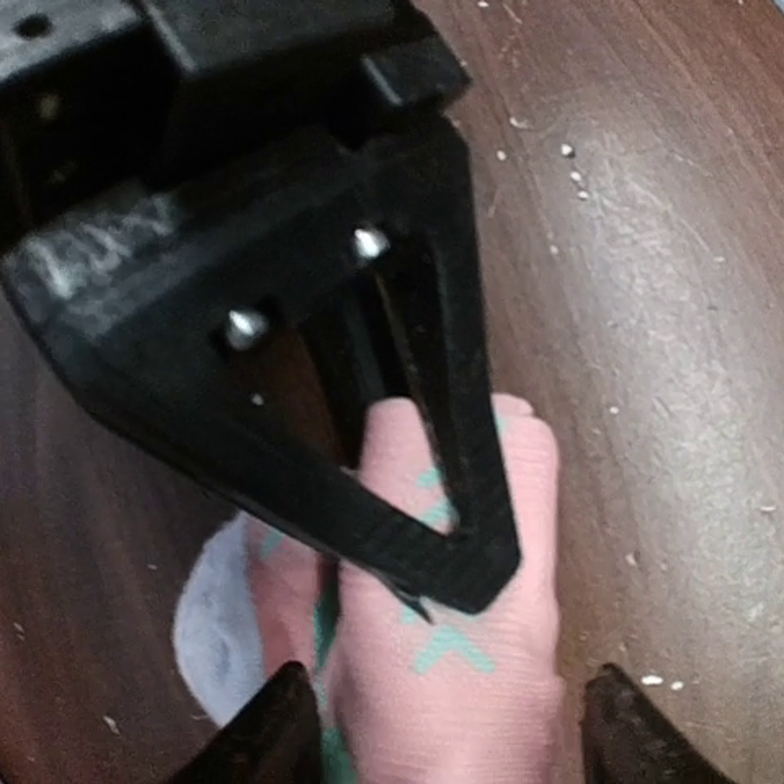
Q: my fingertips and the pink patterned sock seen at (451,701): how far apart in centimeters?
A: 1 cm
